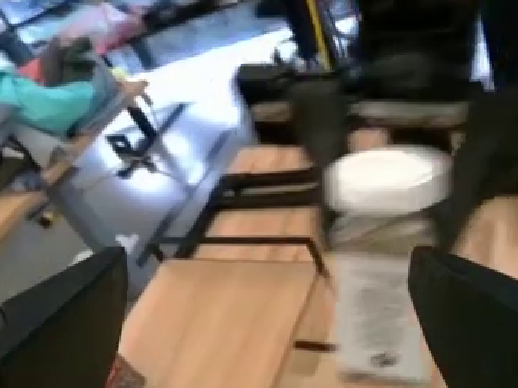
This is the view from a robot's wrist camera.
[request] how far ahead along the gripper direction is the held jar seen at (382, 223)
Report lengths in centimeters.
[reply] 8.7 centimeters.
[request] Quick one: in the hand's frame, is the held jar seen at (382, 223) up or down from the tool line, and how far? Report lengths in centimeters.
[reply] Down: 2.5 centimeters.
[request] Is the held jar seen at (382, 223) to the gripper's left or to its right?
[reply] Right.
